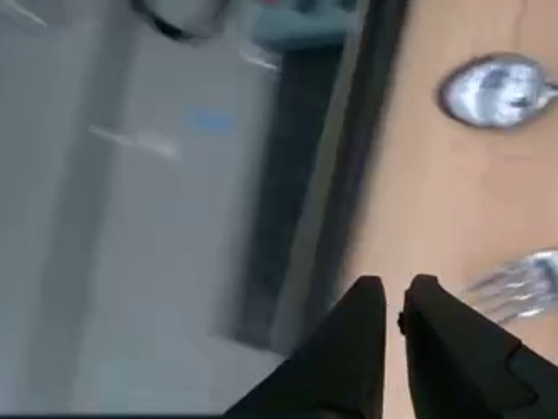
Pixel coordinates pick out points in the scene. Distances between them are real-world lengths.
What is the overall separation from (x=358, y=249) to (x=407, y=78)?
0.10m

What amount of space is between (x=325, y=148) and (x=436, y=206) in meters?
0.07

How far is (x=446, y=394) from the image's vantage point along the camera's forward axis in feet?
0.25

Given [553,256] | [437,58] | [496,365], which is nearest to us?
[496,365]

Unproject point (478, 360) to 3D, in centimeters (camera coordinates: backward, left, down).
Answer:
(-6.8, -2.6, 2.0)

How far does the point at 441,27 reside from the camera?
288 millimetres

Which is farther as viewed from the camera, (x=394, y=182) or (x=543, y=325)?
(x=394, y=182)

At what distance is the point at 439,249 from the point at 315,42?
0.15 m

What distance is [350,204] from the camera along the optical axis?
0.998ft

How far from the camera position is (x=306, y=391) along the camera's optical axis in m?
0.06

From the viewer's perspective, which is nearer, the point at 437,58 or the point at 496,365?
the point at 496,365

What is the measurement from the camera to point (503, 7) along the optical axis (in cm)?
27.3

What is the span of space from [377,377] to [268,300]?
0.911 ft

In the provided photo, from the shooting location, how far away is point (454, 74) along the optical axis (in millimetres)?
282

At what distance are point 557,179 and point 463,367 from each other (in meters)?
0.23

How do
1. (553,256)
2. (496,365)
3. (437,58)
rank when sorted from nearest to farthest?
1. (496,365)
2. (553,256)
3. (437,58)

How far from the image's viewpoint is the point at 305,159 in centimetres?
33.6

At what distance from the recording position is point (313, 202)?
1.020ft

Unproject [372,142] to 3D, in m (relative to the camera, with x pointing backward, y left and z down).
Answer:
(-0.304, -0.053, -0.038)

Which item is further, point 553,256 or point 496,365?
point 553,256

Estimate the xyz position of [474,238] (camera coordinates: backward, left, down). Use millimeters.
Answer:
(-274, -103, 15)

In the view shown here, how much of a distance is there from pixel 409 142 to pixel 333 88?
0.201 ft

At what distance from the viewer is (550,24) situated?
26.1 cm
